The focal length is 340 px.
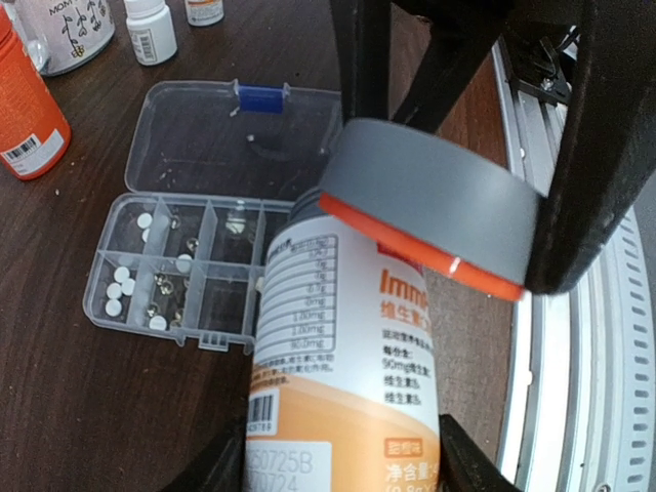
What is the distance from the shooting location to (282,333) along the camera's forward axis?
3.14 inches

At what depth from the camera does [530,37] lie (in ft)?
0.846

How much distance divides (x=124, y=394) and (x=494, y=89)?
12.82 inches

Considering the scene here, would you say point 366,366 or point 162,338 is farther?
point 162,338

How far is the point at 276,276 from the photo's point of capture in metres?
0.093

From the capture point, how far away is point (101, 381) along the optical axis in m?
0.127

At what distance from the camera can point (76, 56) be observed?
19.7 cm

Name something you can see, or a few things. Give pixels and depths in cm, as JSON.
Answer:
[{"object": "orange-and-white bottle", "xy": [349, 350], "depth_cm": 7.3}, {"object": "end containers", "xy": [220, 297], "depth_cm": 14.8}]

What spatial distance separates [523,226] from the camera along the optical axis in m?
0.049

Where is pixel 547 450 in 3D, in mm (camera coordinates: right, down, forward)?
(108, 99, 135)

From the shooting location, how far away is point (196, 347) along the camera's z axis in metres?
0.140

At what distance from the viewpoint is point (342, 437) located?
6.2 cm

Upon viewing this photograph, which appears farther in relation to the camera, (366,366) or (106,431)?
(106,431)

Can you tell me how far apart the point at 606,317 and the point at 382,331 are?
18.3 centimetres

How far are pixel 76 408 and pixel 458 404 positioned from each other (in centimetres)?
18.0

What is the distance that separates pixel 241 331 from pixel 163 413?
5.2 cm

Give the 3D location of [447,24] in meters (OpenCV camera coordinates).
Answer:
(0.034, -0.072, 0.086)

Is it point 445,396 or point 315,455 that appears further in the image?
point 445,396
